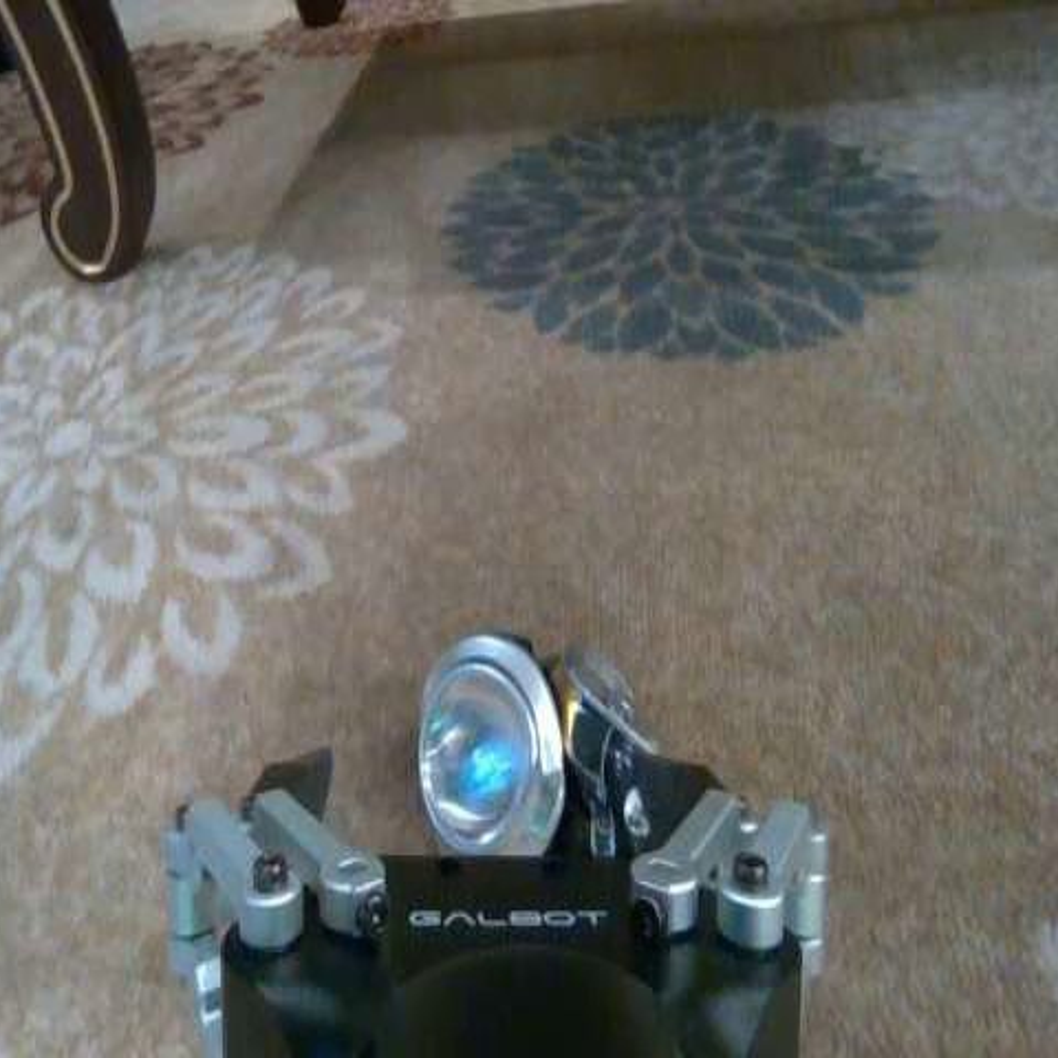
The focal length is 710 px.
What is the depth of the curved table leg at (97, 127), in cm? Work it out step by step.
True size: about 7.6 cm
Opposite edges: (48, 140), (144, 116)
Size in pixels = sqrt((144 - 48)^2 + (140 - 116)^2) = 99 px
Distance = focal length * true size / size in pixels = 710 * 7.6 / 99 = 54.5 cm
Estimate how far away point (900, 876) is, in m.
0.24
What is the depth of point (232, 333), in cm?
53.6
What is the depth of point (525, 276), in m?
0.54
